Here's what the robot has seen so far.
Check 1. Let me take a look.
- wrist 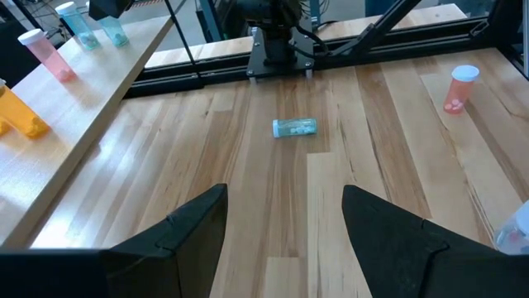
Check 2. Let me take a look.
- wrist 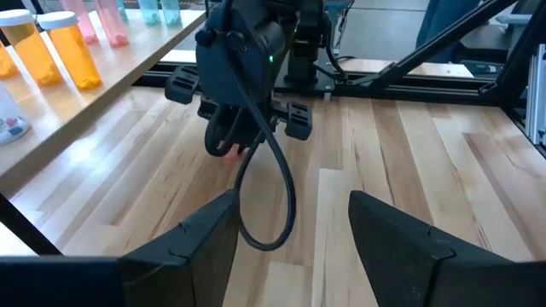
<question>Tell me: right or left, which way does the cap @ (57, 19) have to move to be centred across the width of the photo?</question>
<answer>right</answer>
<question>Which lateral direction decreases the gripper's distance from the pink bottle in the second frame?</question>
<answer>left</answer>
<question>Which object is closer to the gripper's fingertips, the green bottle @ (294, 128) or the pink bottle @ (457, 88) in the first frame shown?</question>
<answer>green bottle</answer>
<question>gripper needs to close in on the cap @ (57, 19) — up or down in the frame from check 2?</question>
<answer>up</answer>
